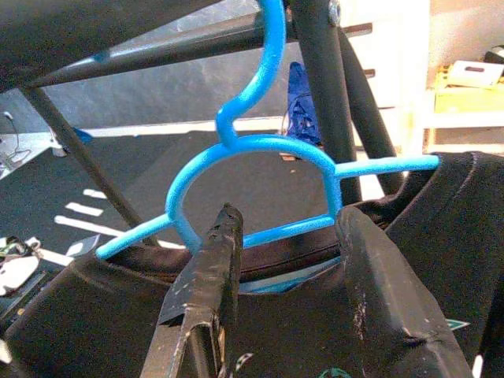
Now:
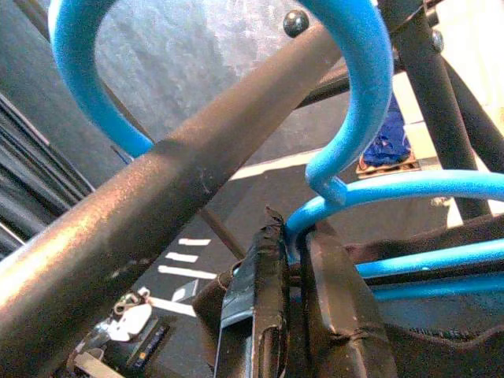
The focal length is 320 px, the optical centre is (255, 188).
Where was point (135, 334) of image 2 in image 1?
[14, 288]
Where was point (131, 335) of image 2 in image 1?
[8, 289]
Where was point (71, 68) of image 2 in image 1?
out of view
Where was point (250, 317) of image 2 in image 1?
on the gripper
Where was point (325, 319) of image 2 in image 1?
on the gripper
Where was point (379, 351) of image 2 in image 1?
on the gripper
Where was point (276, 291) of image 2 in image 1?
on the gripper
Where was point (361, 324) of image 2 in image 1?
on the gripper
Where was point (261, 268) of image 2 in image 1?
on the gripper
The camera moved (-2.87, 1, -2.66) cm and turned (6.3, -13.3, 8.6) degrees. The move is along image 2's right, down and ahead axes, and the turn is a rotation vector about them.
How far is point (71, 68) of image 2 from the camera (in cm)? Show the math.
In image 1: out of view, so can't triangulate
Depth by eye ≈ 7.5 cm
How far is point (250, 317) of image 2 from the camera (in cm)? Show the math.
In image 1: it moves with the camera, so can't triangulate
Depth by eye ≈ 6.5 cm
